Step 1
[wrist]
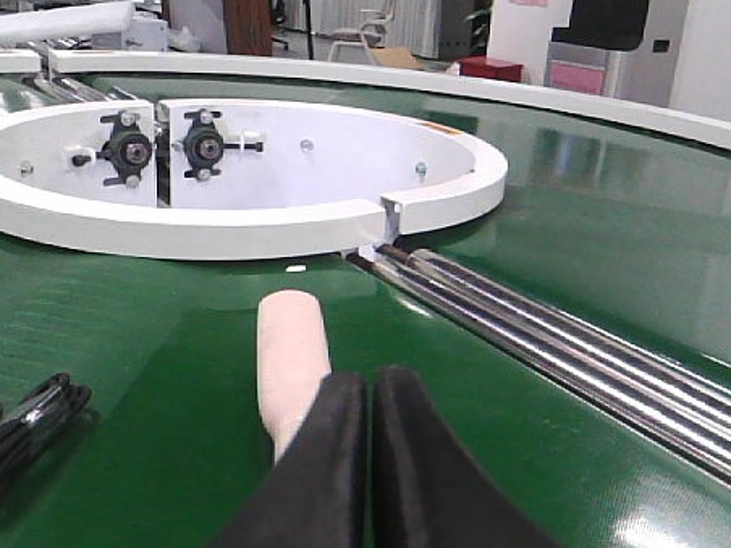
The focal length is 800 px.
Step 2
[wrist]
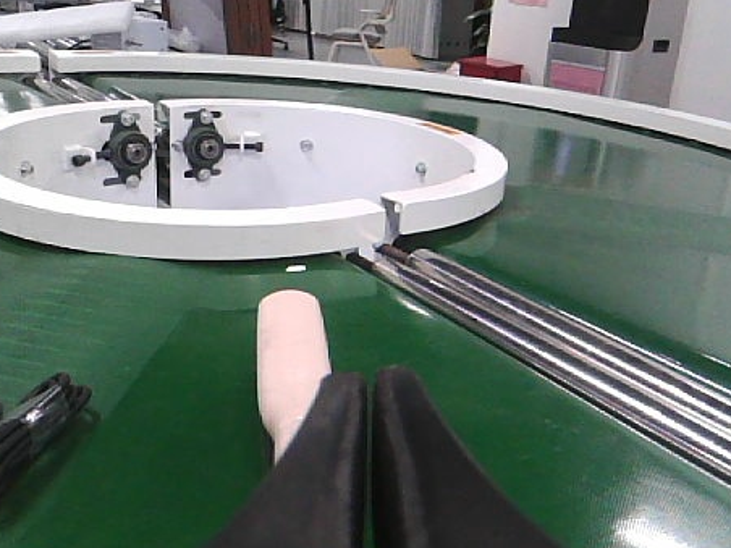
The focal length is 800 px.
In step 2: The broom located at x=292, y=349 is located 30.7 cm from the end effector's fingertips.
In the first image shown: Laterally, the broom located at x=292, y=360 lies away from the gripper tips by 3.5 cm left.
